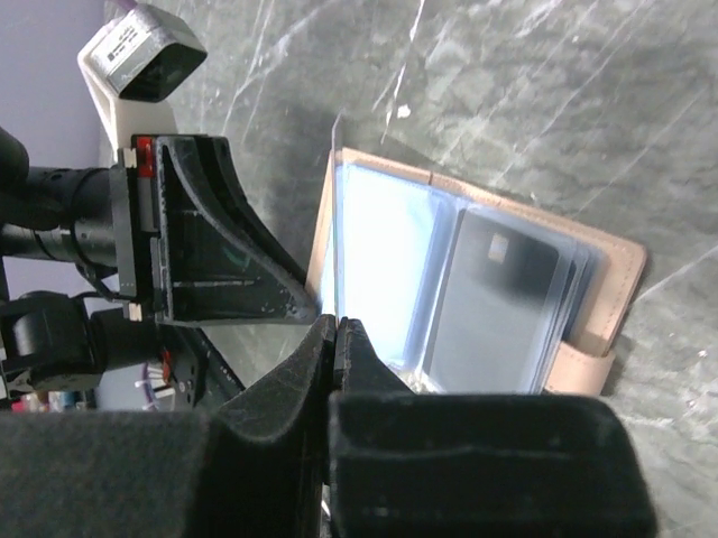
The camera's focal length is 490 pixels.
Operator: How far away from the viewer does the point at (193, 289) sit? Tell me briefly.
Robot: It's roughly 27.4 cm from the lens.
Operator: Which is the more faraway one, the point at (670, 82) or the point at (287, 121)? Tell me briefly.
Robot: The point at (287, 121), I'd say.
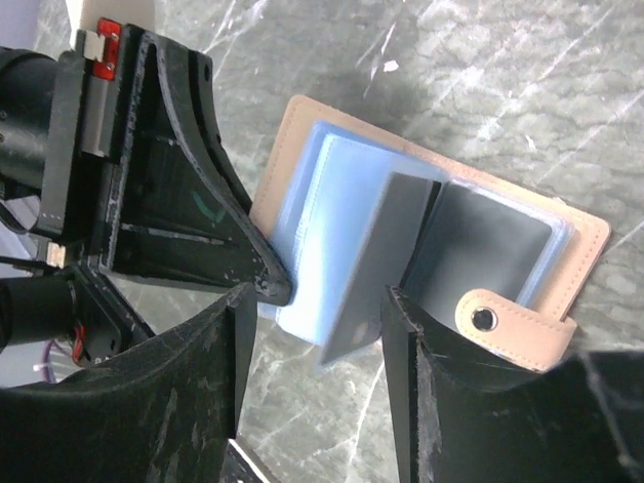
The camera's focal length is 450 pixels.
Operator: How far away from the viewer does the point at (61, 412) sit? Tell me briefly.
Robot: It's roughly 4.6 cm from the lens.
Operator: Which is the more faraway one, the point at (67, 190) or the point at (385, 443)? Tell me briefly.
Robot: The point at (385, 443), I'd say.
